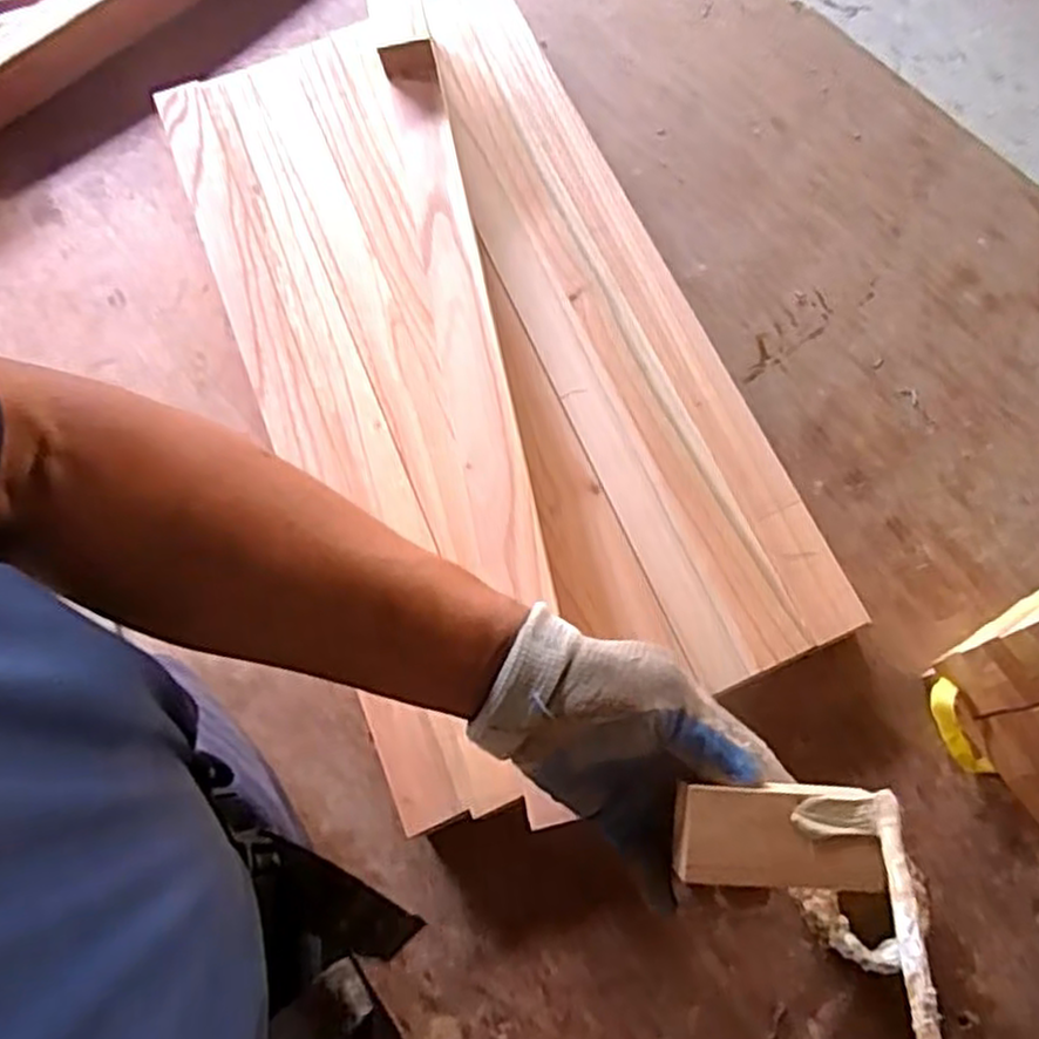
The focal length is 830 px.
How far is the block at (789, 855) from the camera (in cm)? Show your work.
Edge pixels: (673, 841), (880, 849)
Actual size ~ 10.1 cm
Size in pixels = sqrt((880 - 673)**2 + (849 - 841)**2) = 207 px
Depth = focal length * actual size / size in pixels = 830 * 10.1 / 207 = 40.5 cm
